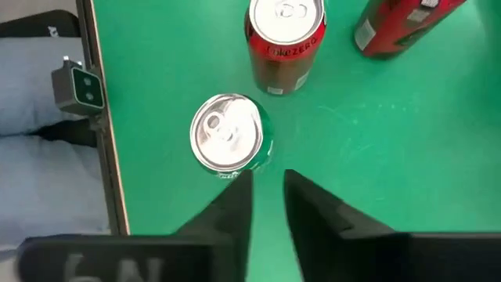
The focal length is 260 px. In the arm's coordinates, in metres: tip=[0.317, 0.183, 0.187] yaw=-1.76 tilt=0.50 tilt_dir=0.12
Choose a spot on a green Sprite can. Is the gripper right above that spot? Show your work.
Green Sprite can: at (228, 133)
Spot straight below the gripper: (285, 174)
Gap right in the image ~ -0.035 m
Gap up in the image ~ 0.030 m
Image right, in the arm's axes = (cos(yaw), sin(yaw)) = (cos(-1.76), sin(-1.76)) = (-0.188, -0.982)
Image up, in the arm's axes = (-sin(yaw), cos(yaw)) = (0.982, -0.188)
Move = gap right * image right + gap up * image up = -0.035 * (-0.188, -0.982) + 0.030 * (0.982, -0.188) = (0.036, 0.029) m
Target = tip + move = (0.317, 0.183) + (0.036, 0.029) = (0.353, 0.212) m
Distance to move = sqrt(0.036**2 + 0.029**2) = 0.046 m
Lined up (within 0.02 m)? 0.046 >= 0.02, so no
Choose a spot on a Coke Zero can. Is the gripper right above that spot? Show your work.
Coke Zero can: at (283, 39)
Spot straight below the gripper: (285, 174)
Gap right in the image ~ 0.005 m
Gap up in the image ~ 0.099 m
Image right, in the arm's axes = (cos(yaw), sin(yaw)) = (cos(-1.76), sin(-1.76)) = (-0.188, -0.982)
Image up, in the arm's axes = (-sin(yaw), cos(yaw)) = (0.982, -0.188)
Move = gap right * image right + gap up * image up = 0.005 * (-0.188, -0.982) + 0.099 * (0.982, -0.188) = (0.096, -0.024) m
Target = tip + move = (0.317, 0.183) + (0.096, -0.024) = (0.413, 0.159) m
Distance to move = sqrt(0.096**2 + (-0.024)**2) = 0.099 m
Lined up (within 0.02 m)? 0.099 >= 0.02, so no
